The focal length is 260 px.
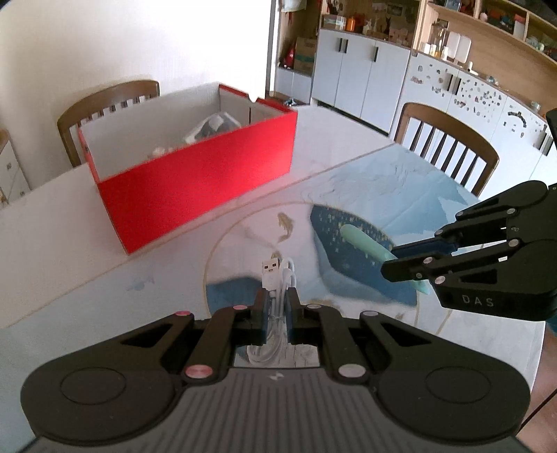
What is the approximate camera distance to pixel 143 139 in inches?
15.78

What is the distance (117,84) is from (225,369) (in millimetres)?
1120

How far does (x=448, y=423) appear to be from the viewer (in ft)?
0.11

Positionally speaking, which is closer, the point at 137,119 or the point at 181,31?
the point at 137,119

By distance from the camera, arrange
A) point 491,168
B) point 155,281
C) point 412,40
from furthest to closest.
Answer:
1. point 412,40
2. point 491,168
3. point 155,281

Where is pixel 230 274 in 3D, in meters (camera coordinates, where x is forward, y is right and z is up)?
(0.279, -0.049, -0.046)

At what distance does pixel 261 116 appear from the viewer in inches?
15.77

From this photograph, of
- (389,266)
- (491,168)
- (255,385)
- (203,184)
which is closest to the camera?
(255,385)

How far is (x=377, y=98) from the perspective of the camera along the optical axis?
6.458ft

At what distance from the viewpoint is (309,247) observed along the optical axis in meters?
0.31

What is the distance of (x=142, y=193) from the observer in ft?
0.81

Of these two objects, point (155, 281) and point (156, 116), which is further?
point (156, 116)

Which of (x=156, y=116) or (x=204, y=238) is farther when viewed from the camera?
(x=156, y=116)

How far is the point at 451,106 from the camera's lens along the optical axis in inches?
57.50

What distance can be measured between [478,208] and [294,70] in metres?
2.98

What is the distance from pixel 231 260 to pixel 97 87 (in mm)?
1023

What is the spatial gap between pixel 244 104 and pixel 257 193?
0.17 m

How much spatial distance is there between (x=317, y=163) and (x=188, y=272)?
29.8 centimetres

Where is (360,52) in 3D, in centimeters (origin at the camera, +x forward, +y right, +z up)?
(182.7, 75.6, 159.1)

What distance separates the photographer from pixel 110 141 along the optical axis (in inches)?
13.98

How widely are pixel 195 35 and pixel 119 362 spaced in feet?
4.11

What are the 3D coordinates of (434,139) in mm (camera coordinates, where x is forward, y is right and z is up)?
(1560, 1162, 674)

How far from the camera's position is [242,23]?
943 mm
